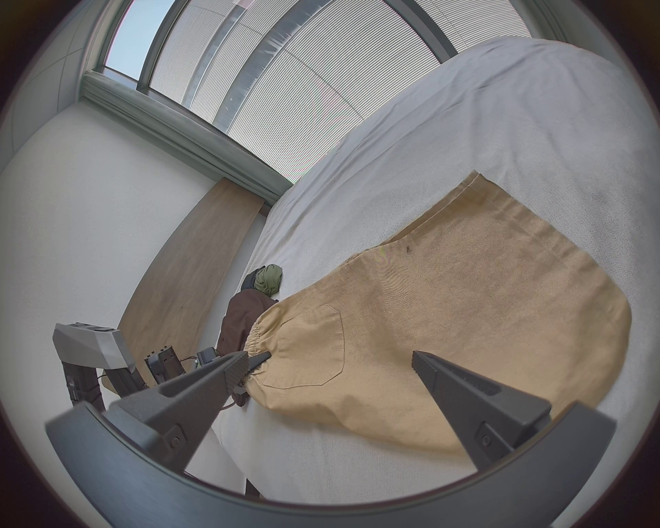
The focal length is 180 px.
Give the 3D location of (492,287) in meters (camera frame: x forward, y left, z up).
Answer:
(0.128, -0.150, -0.021)

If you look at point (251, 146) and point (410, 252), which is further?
point (251, 146)

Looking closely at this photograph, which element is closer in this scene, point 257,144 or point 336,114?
point 336,114

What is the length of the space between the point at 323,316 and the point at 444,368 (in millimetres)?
206

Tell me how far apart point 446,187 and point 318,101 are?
1.132m

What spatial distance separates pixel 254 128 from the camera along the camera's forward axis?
99.9 centimetres

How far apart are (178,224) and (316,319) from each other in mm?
1149

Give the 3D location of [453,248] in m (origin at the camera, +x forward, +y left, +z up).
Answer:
(0.173, -0.138, 0.018)

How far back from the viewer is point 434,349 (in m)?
0.143

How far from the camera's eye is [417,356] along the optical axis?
3.38 inches

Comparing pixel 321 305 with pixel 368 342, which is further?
pixel 321 305

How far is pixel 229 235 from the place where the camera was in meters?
1.060

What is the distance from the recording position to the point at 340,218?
1.367ft

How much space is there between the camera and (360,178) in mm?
445

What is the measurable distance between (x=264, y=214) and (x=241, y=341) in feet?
3.780

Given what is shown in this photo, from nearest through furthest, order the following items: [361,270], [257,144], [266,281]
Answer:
[361,270] < [266,281] < [257,144]

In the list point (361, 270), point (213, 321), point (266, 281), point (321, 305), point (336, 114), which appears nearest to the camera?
point (361, 270)

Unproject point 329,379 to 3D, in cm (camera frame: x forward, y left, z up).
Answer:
(18.9, 0.1, -13.6)

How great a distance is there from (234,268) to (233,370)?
3.553 feet

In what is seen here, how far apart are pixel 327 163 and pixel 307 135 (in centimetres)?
46.7

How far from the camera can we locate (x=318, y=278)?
36.9 centimetres

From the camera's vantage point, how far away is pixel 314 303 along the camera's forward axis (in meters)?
0.286

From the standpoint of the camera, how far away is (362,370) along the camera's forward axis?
0.175 m
